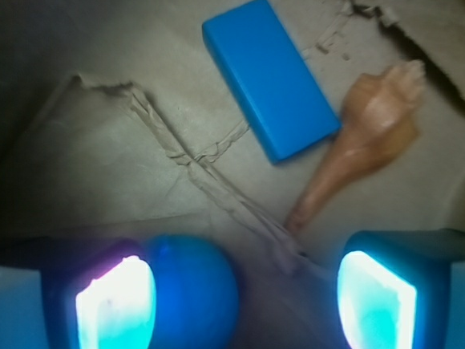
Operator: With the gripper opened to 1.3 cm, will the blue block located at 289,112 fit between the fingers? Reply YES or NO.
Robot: NO
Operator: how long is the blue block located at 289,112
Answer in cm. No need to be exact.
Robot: 6
